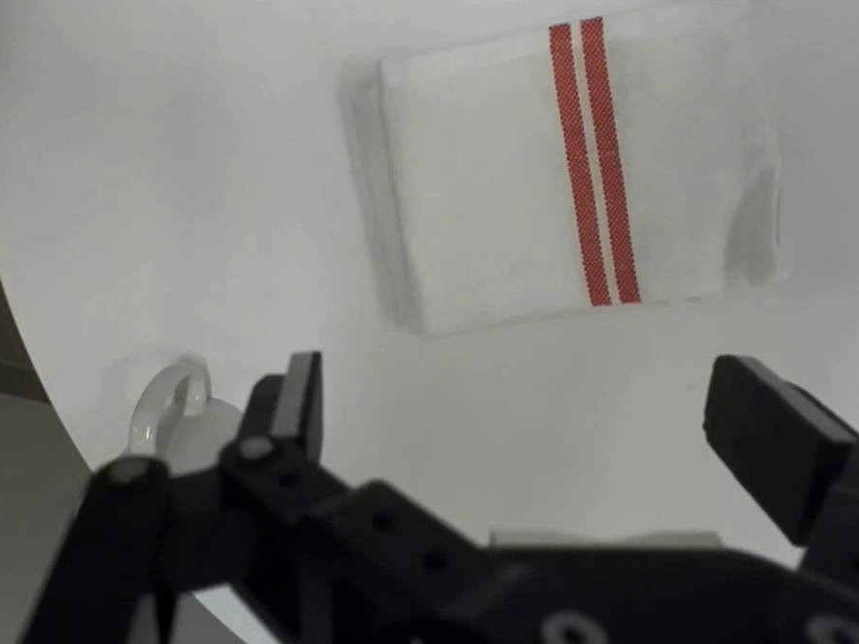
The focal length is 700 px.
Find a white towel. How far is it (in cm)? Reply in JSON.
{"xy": [573, 160], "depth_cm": 35.8}
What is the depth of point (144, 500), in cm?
10.2
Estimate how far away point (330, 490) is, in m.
0.104
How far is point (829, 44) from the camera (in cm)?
32.7
